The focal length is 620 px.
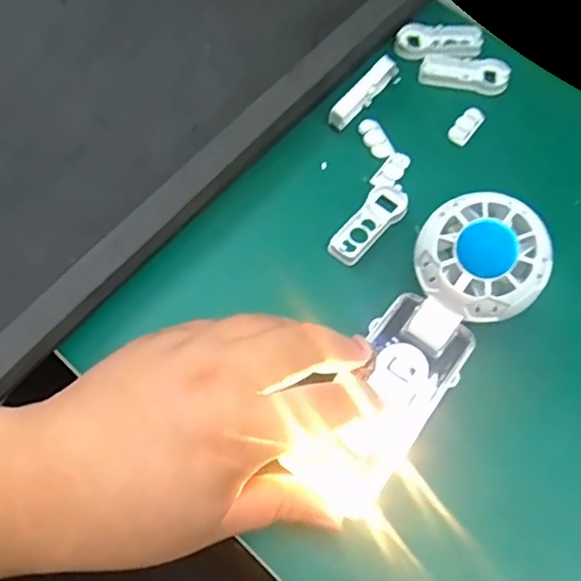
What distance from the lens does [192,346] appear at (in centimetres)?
24.9

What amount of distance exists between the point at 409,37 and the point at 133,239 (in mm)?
236

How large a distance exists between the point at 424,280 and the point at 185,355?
0.131 m

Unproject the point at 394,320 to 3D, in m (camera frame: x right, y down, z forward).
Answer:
(0.052, 0.015, 0.310)

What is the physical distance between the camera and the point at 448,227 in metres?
0.300

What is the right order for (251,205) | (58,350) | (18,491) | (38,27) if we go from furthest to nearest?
(38,27) > (251,205) > (58,350) > (18,491)

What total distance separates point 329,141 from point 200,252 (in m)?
0.110

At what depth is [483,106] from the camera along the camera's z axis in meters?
0.397

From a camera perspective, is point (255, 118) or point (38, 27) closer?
point (255, 118)

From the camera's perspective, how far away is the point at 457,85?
0.405 metres

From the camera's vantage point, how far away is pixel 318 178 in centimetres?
37.7

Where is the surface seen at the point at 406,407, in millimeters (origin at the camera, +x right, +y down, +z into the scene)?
(54, 55, 291)

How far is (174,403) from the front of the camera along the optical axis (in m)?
0.232

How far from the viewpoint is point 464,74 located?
1.332 feet

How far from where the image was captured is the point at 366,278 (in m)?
0.350

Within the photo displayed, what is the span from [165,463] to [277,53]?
0.273 m

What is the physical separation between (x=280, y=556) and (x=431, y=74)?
30.8 centimetres

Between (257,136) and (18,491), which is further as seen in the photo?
(257,136)

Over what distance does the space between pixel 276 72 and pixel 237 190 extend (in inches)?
3.04

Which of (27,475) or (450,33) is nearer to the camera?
(27,475)

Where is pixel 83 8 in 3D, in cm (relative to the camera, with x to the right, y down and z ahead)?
(-14.1, -19.2, 42.1)

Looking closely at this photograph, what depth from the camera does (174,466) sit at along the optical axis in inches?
8.94

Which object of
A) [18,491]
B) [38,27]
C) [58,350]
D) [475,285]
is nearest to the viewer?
[18,491]
